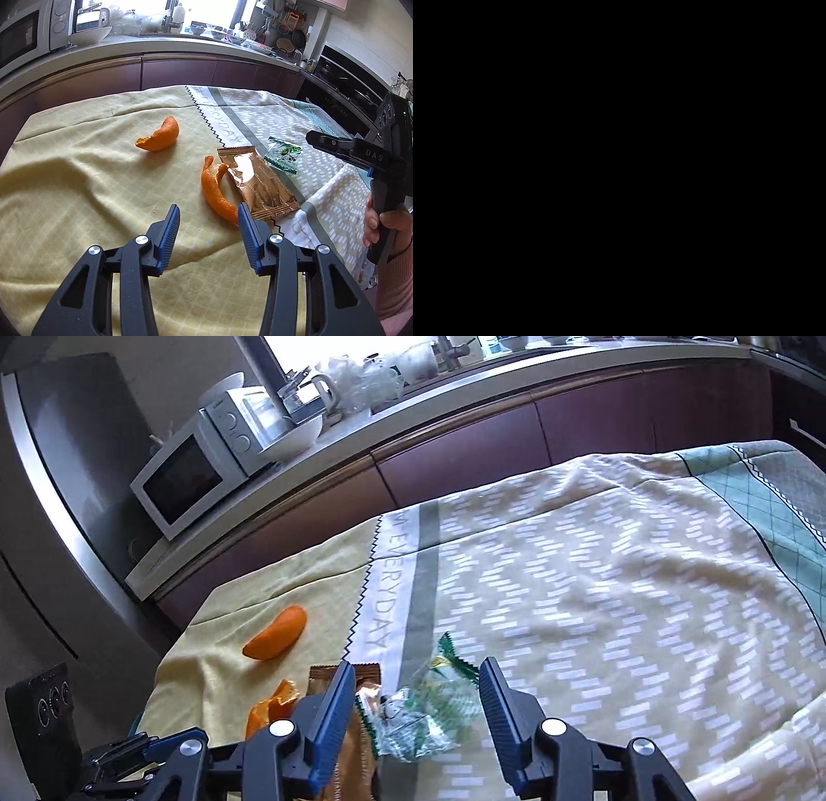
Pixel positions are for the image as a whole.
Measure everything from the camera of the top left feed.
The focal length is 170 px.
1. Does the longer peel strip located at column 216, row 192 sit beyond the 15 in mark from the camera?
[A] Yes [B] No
B
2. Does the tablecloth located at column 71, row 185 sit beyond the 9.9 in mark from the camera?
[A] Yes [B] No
B
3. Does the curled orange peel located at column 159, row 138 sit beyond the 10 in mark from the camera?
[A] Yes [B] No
B
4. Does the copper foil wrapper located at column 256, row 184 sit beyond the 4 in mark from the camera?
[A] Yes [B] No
A
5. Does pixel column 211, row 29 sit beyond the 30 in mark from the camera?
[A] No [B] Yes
B
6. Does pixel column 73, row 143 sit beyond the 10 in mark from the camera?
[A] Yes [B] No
B
